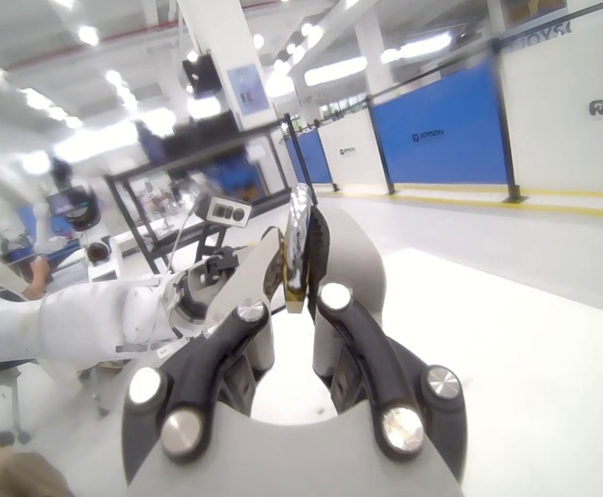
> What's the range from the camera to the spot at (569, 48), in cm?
147.8 centimetres
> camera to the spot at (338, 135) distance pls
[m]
3.890 metres
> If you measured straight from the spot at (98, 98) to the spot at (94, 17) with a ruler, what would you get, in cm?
138.2 centimetres
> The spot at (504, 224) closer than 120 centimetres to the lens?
no
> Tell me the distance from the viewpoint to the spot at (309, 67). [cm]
578.9 centimetres
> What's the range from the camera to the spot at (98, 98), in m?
5.241 metres
